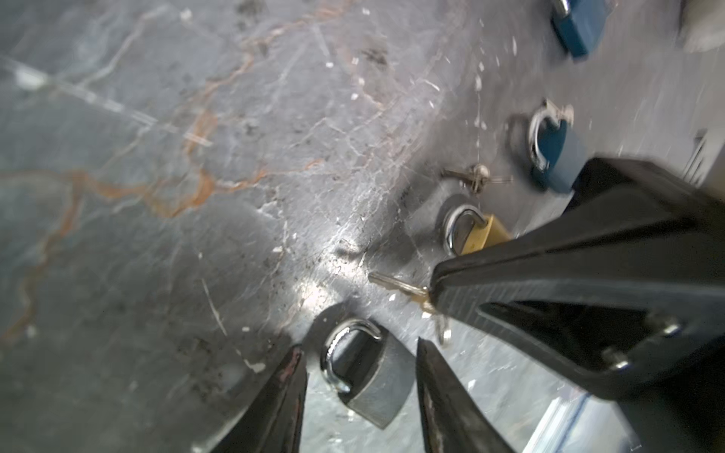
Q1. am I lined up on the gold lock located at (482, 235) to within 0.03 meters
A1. no

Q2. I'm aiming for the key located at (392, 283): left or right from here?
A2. right

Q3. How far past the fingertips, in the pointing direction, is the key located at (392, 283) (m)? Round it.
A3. 0.03 meters

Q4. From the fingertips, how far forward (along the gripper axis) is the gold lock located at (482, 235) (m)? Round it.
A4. 0.05 meters

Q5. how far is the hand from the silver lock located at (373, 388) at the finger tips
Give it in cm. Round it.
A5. 2 centimeters

